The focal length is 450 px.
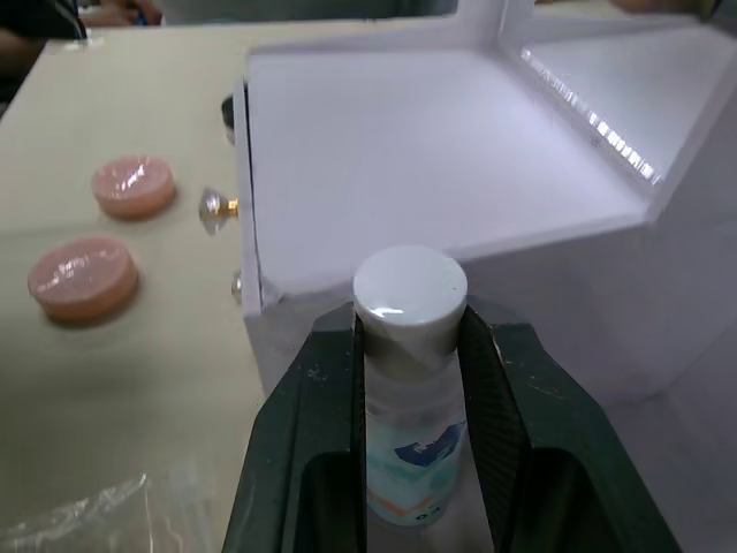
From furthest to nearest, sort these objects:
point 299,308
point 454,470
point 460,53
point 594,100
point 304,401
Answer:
point 460,53
point 594,100
point 454,470
point 299,308
point 304,401

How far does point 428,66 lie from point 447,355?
0.164 metres

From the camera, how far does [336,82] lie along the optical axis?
19.6cm

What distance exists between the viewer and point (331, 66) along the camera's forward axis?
20.7 cm

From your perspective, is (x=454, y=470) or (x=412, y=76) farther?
(x=412, y=76)

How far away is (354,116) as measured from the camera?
0.176 meters

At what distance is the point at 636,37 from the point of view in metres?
0.236

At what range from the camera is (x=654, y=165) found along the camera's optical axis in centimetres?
14.4

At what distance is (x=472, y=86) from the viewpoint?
7.83 inches

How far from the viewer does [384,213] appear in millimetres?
134

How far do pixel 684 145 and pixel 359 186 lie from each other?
8.8 cm

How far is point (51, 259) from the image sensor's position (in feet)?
0.868

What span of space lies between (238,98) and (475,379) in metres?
0.161

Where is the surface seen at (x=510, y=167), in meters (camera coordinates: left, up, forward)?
(-0.048, 0.035, 0.152)

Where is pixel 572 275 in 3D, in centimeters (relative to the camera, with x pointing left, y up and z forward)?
(-5.7, -0.1, 12.6)

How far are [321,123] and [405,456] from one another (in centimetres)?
12.0

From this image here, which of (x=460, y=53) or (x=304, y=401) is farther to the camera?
(x=460, y=53)

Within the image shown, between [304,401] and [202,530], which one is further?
[202,530]

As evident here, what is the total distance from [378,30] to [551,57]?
0.086 meters

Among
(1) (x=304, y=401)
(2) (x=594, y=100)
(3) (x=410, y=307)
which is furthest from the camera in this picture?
(2) (x=594, y=100)

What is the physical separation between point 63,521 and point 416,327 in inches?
7.28

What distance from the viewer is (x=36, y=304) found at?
254 mm

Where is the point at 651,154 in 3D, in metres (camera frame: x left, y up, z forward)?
(-0.092, 0.039, 0.147)
